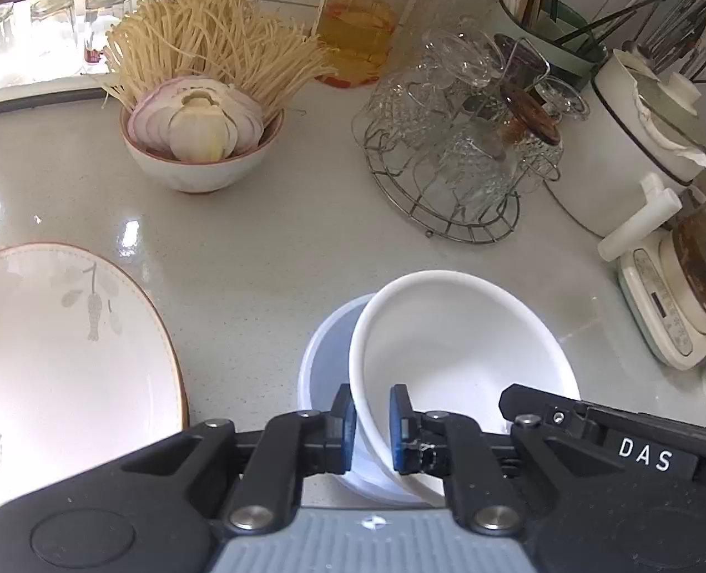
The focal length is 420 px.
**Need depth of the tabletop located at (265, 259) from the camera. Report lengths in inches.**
11.4 inches

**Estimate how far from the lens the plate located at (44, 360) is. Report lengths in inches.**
7.8 inches

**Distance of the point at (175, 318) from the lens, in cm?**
24.9 centimeters

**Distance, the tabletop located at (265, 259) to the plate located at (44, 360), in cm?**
16.8 centimeters

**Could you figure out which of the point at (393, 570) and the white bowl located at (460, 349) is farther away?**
The white bowl located at (460, 349)

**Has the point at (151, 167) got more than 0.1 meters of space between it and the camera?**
Yep

